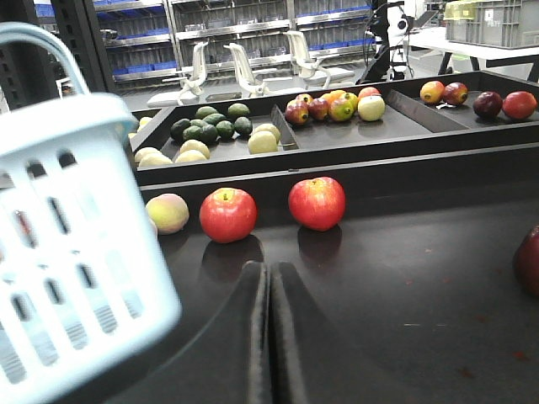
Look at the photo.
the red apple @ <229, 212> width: 0.097 meters.
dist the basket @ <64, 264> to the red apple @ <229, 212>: 0.416 meters.
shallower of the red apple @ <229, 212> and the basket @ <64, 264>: The basket.
